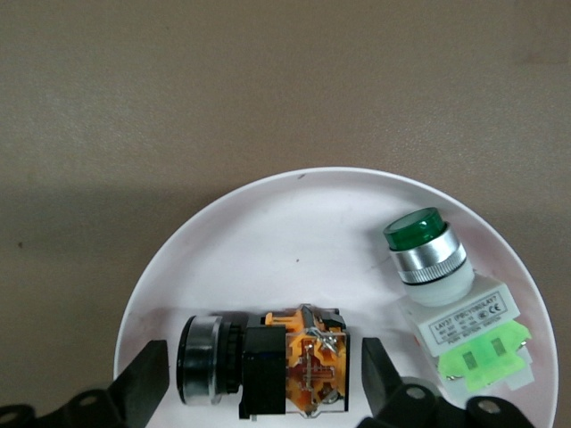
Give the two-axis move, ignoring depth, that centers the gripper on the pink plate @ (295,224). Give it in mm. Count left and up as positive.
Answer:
-14, 60
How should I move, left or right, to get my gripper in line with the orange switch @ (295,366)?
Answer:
right
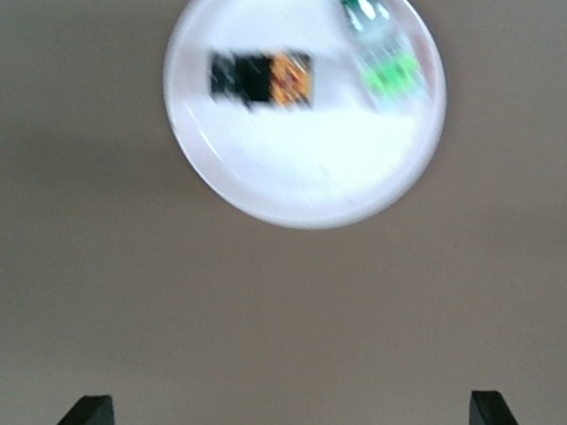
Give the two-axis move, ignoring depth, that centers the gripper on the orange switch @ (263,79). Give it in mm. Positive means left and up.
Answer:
36, 106
